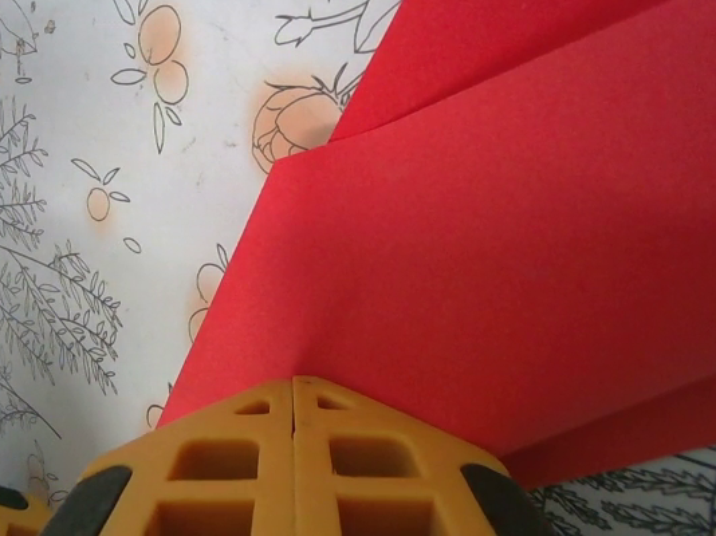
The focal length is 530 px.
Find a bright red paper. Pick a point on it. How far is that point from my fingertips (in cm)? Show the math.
Where the fingertips would meet: pixel (295, 405), depth ≈ 9.4 cm
Bright red paper: pixel (492, 261), depth ≈ 6.7 cm
Ahead = object depth − fingertip depth = 6.7 − 9.4 = -2.7 cm
Right of the fingertips ≈ 2.5 cm
Down from the fingertips ≈ -2.8 cm
Distance = √(ahead² + right² + down²) = √((-2.7)² + 2.5² + (-2.8)²) = 4.6 cm
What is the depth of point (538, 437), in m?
0.067
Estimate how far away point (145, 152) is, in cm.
11.2
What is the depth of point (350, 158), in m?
0.079
